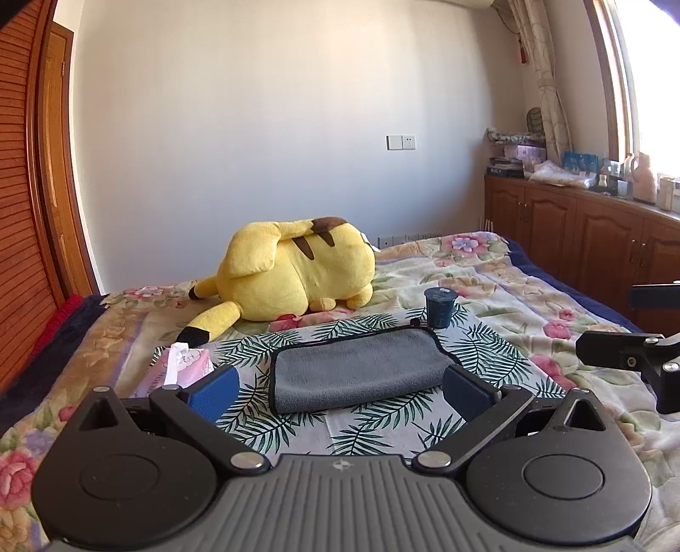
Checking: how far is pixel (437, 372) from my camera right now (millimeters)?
approximately 449 millimeters
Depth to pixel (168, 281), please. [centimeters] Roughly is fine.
approximately 166 centimeters
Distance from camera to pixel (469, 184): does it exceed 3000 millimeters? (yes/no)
no
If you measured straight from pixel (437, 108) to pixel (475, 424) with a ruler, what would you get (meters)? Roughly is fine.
approximately 1.95 meters
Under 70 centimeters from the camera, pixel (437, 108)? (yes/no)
no
